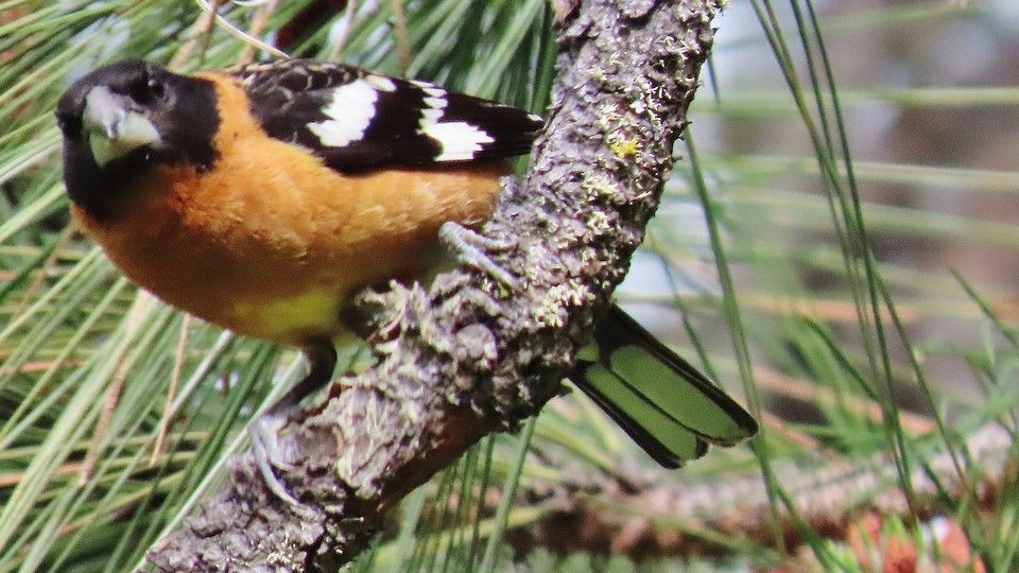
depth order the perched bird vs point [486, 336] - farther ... the perched bird
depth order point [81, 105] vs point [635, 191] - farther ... point [81, 105]
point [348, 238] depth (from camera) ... 40.4 cm
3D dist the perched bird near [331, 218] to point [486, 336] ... 9.6 cm
